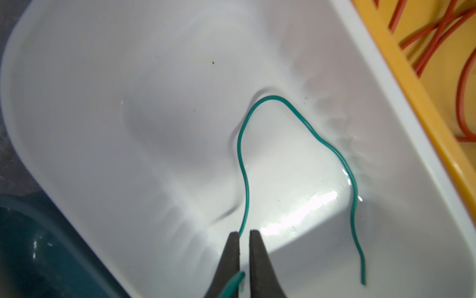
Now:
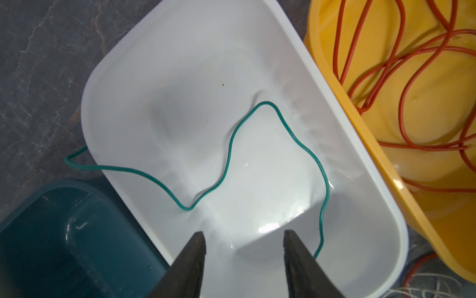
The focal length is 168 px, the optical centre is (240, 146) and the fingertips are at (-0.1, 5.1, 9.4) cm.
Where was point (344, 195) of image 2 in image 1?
[373, 203]
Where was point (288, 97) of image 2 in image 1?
[301, 77]
